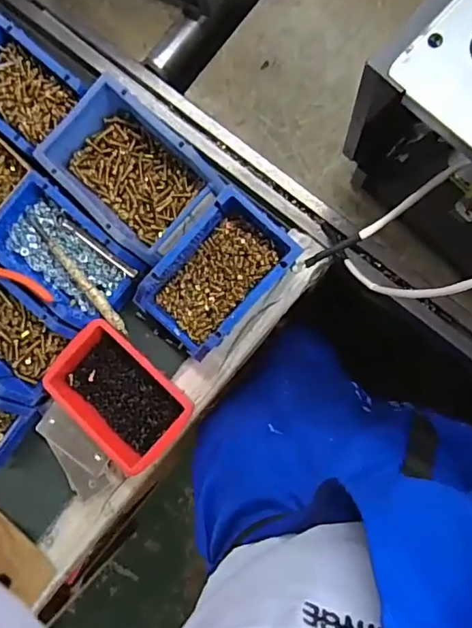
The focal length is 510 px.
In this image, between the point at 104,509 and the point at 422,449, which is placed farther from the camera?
the point at 104,509

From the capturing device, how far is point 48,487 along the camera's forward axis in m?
0.593

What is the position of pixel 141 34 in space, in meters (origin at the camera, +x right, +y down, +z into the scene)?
(-0.120, -0.356, 0.625)

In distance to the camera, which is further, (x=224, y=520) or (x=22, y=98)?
(x=22, y=98)

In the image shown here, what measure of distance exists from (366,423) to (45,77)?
1.669 ft

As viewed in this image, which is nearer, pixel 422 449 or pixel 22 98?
pixel 422 449

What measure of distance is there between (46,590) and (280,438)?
336 mm

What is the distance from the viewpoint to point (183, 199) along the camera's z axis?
1.853 ft

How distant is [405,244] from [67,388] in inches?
16.26

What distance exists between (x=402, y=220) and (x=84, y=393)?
1.349 ft

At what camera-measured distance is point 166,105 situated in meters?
0.628

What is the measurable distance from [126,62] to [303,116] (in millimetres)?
237

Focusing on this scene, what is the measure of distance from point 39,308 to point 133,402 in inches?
5.73

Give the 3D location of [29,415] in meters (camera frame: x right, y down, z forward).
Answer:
(-0.230, 0.113, 0.565)

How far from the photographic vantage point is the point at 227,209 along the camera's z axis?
541mm

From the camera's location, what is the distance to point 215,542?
43.5 cm

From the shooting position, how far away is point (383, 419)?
1.617ft

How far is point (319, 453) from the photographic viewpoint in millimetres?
432

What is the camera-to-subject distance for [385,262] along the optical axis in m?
0.598

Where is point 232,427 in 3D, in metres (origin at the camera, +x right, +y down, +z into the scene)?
(-0.004, 0.115, 0.527)

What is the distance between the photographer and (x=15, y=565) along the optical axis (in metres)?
0.591
